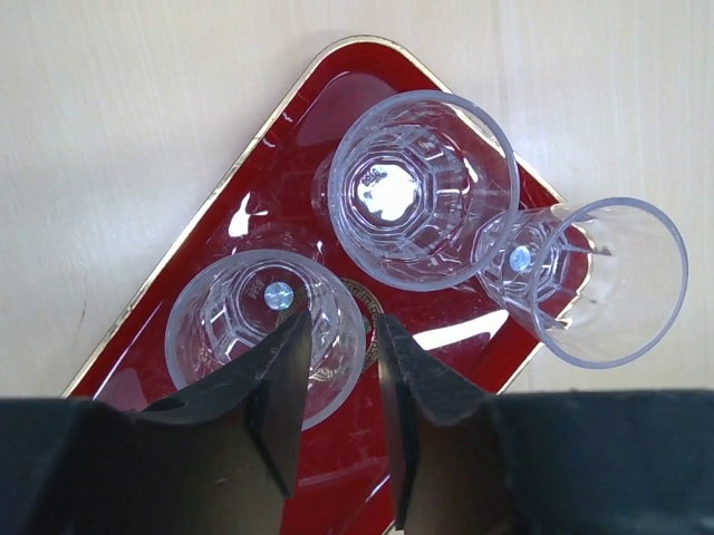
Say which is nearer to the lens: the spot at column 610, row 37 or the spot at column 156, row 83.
That's the spot at column 156, row 83.
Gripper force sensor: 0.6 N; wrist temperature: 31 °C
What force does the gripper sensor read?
0.6 N
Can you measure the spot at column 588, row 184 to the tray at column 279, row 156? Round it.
Close to 16 centimeters.
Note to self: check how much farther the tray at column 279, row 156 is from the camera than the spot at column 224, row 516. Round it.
13 centimeters.
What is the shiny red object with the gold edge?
A tray
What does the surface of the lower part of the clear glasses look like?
It has flat, angled facets that form a many-sided shape around the base.
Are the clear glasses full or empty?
Empty
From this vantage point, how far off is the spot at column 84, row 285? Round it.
Maybe 19 centimeters.
